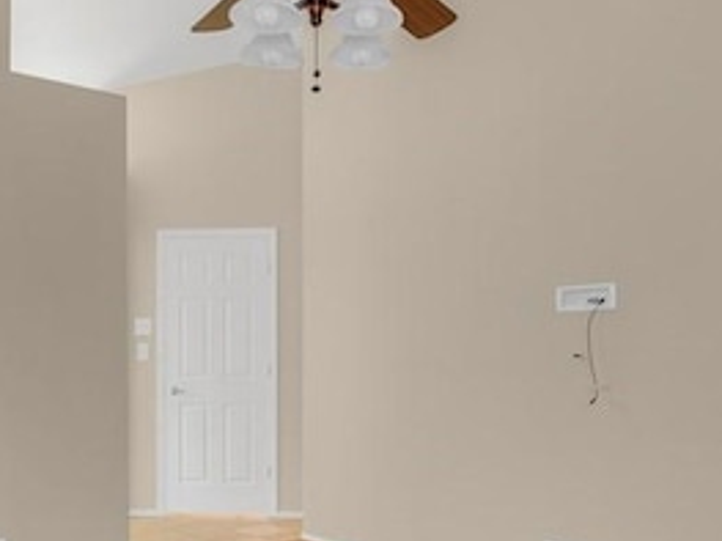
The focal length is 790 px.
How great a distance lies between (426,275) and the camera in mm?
4392

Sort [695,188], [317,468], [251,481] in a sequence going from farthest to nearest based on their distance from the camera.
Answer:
[251,481] → [317,468] → [695,188]

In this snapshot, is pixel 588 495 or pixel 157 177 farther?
pixel 157 177

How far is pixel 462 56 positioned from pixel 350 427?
215 cm

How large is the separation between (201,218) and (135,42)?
4.21 feet

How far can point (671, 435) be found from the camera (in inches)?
133

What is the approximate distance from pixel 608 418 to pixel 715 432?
463 mm

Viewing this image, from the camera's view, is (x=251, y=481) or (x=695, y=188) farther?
(x=251, y=481)

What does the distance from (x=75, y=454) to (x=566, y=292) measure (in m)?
2.57

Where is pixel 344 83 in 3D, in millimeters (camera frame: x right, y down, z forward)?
(-110, -1073, 4938)

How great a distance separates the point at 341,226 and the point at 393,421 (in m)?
1.23

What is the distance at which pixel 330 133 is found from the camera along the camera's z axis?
16.4ft

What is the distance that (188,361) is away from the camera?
19.5 ft

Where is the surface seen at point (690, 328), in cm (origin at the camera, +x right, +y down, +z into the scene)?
(136, 26, 337)

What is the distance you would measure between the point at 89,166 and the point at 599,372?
8.89ft

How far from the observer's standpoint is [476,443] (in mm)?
4059

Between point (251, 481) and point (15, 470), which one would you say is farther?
point (251, 481)

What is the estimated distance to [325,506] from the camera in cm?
481

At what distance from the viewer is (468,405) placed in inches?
162

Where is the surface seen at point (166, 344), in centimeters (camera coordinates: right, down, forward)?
(-150, 59, 598)

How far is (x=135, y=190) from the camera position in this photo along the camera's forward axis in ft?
20.3

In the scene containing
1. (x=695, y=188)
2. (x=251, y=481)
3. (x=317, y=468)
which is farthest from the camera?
(x=251, y=481)

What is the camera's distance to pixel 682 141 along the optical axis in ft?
11.4
